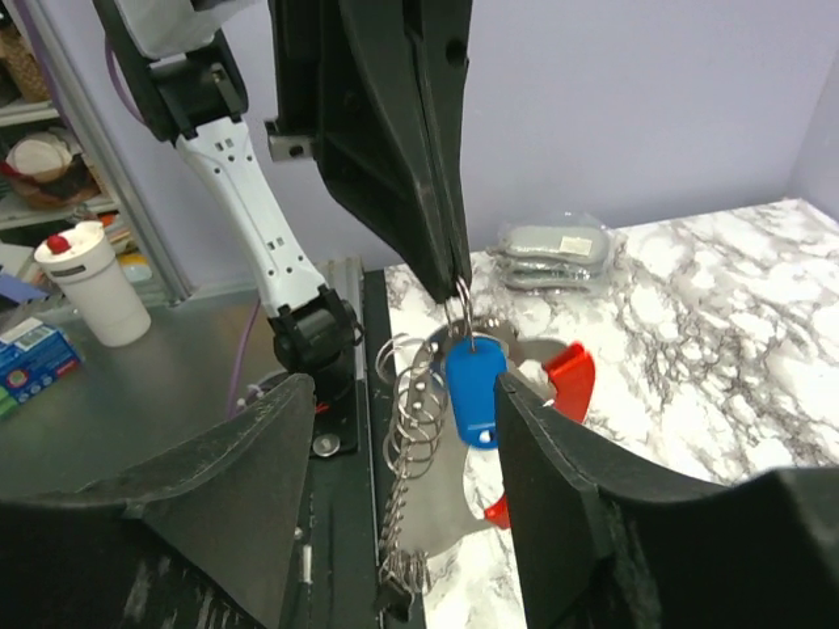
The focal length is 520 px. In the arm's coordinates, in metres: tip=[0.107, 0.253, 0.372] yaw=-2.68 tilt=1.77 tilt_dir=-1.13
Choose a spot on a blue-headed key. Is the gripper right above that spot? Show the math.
Blue-headed key: pixel (472, 389)
Where the gripper would land: below the image
Gap right in the image ≈ 0.021 m
Gap up in the image ≈ 0.019 m
Image right, in the arm's axes = (cos(yaw), sin(yaw)) = (cos(-2.68), sin(-2.68)) = (-0.895, -0.445)
Image up, in the arm's axes = (-sin(yaw), cos(yaw)) = (0.445, -0.895)
Move = gap right · image right + gap up · image up = 0.021 · (-0.895, -0.445) + 0.019 · (0.445, -0.895) = (-0.010, -0.026) m
Goal = tip + move = (0.107, 0.253) + (-0.010, -0.026) = (0.097, 0.227) m
Length of the move = √((-0.010)² + (-0.026)²) = 0.028 m
Lined up (within 0.02 m)? 0.028 ≥ 0.02, so no
